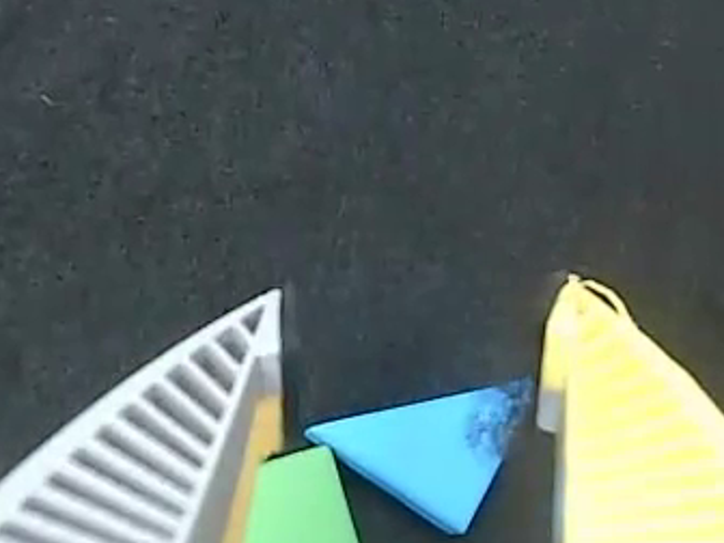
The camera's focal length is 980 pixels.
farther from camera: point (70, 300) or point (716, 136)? point (716, 136)
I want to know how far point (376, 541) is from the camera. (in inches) 7.4 inches
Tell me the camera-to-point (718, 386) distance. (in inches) 8.4 inches
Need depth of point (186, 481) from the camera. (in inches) 3.9 inches
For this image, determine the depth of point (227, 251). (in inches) 7.7 inches
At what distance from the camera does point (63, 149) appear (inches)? 7.6 inches
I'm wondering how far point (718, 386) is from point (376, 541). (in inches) 3.2 inches
